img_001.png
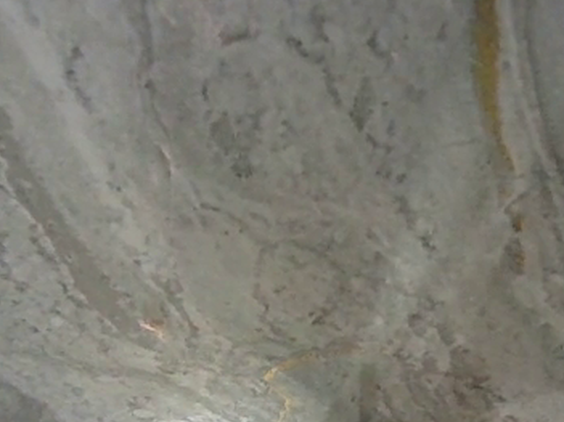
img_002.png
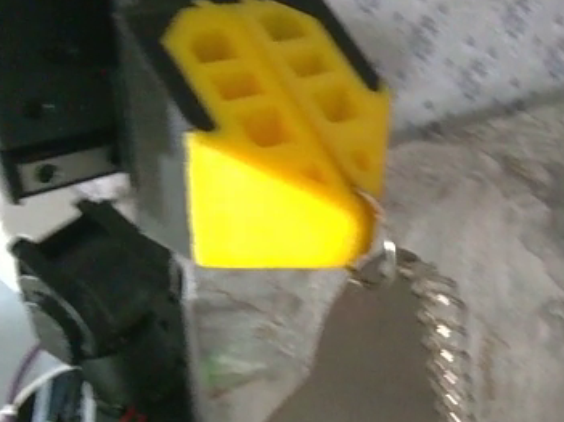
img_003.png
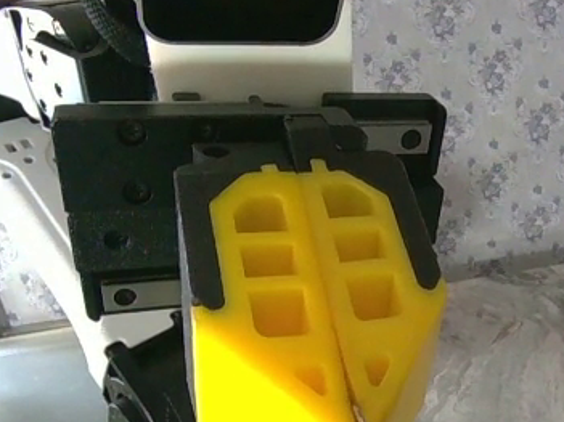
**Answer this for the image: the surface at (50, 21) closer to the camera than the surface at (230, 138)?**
No

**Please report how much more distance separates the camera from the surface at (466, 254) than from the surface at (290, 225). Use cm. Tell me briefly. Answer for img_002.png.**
About 40.2 centimetres.

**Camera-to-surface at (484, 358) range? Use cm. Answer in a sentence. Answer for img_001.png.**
The surface at (484, 358) sits about 8.6 centimetres away.

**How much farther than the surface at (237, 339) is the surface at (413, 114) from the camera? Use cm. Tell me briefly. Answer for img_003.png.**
Close to 6.9 centimetres.

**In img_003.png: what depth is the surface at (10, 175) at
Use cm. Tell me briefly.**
45.8 centimetres, roughly.

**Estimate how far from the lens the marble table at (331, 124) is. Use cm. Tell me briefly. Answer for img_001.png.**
6.9 centimetres.

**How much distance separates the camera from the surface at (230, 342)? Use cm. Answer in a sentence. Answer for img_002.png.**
It's about 50.6 centimetres away.

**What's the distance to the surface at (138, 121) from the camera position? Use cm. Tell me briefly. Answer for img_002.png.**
14.9 centimetres.

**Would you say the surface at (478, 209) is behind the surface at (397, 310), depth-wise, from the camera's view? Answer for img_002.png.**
Yes

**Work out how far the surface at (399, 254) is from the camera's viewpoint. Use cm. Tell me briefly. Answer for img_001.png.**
About 7.7 centimetres.

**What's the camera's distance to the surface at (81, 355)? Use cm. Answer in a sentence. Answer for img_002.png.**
The depth is 40.3 centimetres.

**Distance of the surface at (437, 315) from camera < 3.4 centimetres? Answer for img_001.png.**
No

